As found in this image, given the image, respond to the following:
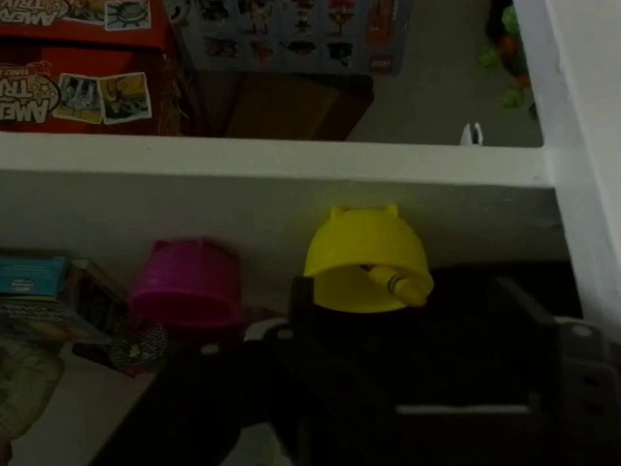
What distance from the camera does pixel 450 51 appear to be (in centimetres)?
46.8

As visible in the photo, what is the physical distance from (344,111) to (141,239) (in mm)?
320

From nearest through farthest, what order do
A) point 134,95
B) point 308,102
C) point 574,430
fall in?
point 574,430 → point 134,95 → point 308,102

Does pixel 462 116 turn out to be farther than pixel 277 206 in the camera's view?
Yes

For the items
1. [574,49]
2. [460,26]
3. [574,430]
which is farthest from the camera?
[460,26]

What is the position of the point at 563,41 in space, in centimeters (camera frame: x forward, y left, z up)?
(19.5, -10.5, 8.0)

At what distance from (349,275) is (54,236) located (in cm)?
16.1

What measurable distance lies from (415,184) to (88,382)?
49.7cm

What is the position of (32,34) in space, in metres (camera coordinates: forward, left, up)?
(0.402, 0.233, 0.166)

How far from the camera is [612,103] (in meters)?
0.179

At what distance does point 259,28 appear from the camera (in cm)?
39.7

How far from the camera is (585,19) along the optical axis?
0.659 feet

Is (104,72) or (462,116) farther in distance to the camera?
(462,116)

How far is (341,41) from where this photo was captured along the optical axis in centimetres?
40.4

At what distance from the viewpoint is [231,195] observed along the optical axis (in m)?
0.217

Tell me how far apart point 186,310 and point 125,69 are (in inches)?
9.74

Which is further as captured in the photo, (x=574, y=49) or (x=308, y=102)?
(x=308, y=102)

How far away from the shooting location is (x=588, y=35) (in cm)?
19.6

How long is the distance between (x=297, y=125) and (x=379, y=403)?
479mm

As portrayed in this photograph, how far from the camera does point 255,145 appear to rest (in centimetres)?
21.3

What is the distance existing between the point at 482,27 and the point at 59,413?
23.86 inches

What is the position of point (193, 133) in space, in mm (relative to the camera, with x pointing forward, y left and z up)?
(510, 125, 107)

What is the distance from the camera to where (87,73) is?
0.402 meters
